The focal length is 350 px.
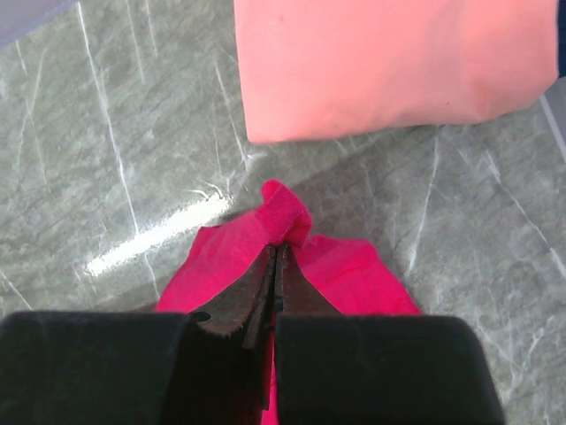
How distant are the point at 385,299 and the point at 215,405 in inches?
11.74

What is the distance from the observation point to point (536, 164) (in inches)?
12.13

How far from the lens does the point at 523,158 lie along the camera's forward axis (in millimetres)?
308

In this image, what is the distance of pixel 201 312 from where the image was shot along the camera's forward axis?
78mm

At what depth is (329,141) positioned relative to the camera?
314 millimetres

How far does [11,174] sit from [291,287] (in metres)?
0.363

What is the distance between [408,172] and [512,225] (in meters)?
0.109

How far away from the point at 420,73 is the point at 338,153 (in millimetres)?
96

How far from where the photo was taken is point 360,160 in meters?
0.315

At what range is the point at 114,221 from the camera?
334mm

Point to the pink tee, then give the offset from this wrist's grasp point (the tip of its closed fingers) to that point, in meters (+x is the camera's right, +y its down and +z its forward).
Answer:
(389,62), offset (0.076, -0.124, 0.098)

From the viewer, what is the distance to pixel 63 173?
33.0cm

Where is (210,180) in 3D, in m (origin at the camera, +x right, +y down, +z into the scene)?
(-0.075, -0.028, 0.324)

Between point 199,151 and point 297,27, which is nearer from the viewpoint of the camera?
point 297,27

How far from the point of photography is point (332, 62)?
25.2cm

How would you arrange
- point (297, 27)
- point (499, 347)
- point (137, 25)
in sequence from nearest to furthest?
point (297, 27), point (137, 25), point (499, 347)

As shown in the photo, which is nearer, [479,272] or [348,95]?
[348,95]

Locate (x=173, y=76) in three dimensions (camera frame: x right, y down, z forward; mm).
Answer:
(-105, -121, 313)
